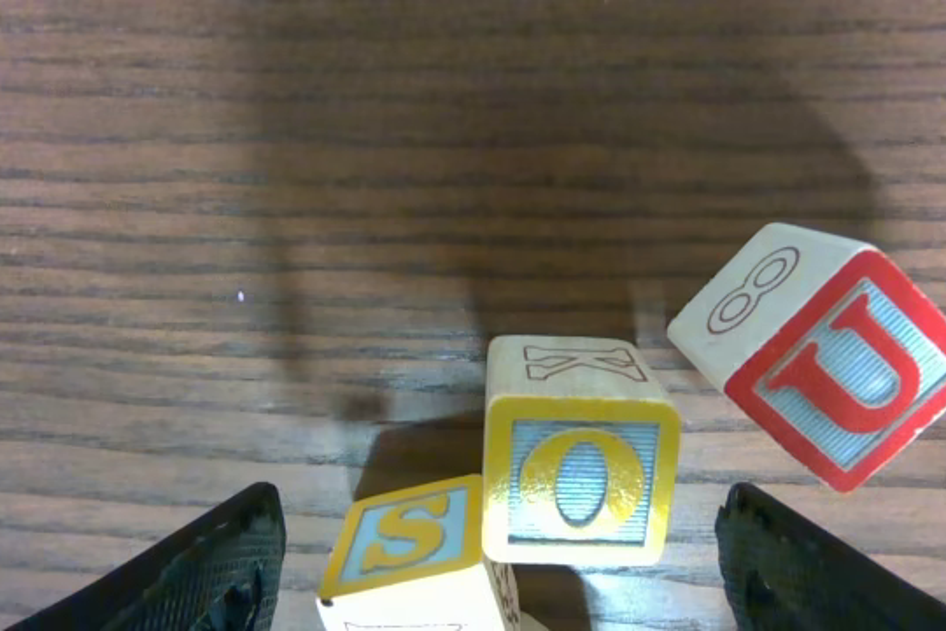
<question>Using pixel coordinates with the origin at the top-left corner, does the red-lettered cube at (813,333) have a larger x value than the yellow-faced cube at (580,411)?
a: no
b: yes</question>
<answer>b: yes</answer>
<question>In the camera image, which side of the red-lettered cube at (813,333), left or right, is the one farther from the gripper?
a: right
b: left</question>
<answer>a: right</answer>
